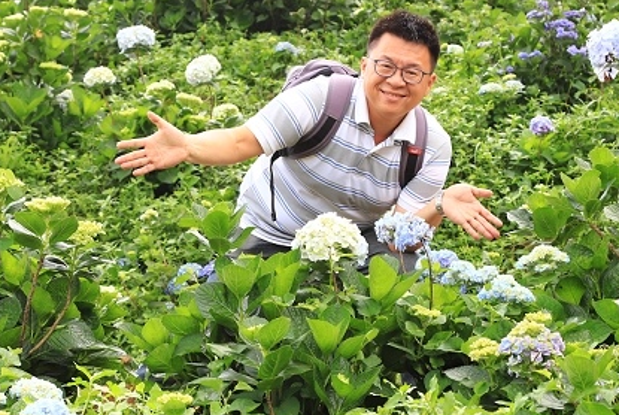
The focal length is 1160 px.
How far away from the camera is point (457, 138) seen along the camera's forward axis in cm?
556

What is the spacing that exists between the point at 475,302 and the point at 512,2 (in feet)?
16.8

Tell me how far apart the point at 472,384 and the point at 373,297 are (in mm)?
414

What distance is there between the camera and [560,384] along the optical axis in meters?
2.58

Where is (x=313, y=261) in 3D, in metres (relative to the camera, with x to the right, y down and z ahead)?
(0.01, 0.15, 3.23)

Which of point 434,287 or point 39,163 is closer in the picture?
point 434,287

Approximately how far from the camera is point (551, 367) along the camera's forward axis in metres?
2.74

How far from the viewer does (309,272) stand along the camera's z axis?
335cm

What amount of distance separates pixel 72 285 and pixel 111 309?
0.22 meters

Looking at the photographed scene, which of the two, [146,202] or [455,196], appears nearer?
[455,196]

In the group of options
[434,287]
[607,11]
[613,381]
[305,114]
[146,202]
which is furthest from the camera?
[607,11]

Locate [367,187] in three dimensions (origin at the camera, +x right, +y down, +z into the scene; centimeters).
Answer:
(19, -7, 389)

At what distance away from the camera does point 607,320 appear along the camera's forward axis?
3.10 metres

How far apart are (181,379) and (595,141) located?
261cm

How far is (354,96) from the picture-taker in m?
3.82

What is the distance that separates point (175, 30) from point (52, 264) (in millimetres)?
4303

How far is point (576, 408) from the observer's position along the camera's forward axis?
8.06ft

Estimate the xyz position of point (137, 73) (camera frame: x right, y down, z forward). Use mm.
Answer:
(-999, -777, 6749)

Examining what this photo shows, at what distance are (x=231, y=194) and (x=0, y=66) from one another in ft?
6.21

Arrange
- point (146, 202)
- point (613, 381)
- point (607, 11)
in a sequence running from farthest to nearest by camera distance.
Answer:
point (607, 11) → point (146, 202) → point (613, 381)

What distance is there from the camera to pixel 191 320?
317cm

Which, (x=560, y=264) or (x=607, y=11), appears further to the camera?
(x=607, y=11)

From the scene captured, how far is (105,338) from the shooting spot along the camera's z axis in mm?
3657
